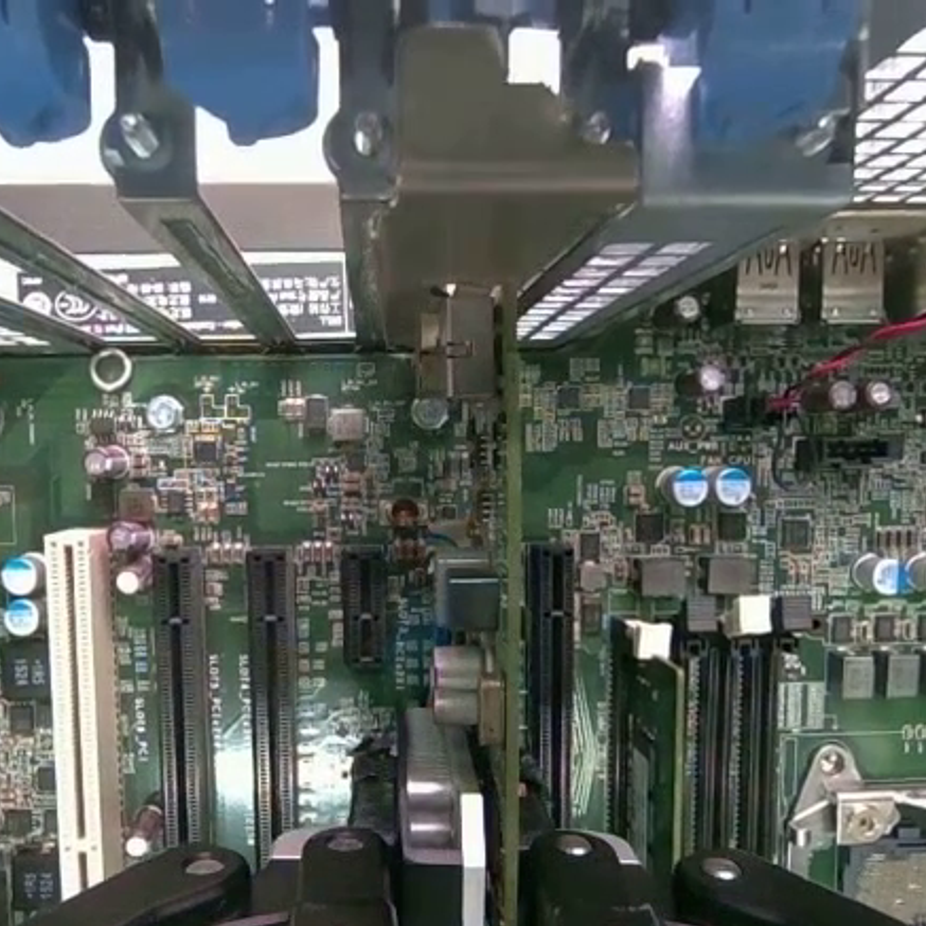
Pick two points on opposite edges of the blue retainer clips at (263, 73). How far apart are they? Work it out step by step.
Actual size: about 1.2 cm
Edge pixels: (168, 73), (318, 73)
Size in pixels = 318 - 168 = 150 px
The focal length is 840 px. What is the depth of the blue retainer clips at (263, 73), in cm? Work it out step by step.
Distance = focal length * actual size / size in pixels = 840 * 1.2 / 150 = 6.7 cm
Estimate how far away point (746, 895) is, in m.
0.094
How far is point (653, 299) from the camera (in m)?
0.126
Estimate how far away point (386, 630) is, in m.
0.188
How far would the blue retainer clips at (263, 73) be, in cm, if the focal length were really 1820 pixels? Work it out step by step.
Distance = focal length * actual size / size in pixels = 1820 * 1.2 / 150 = 14.6 cm
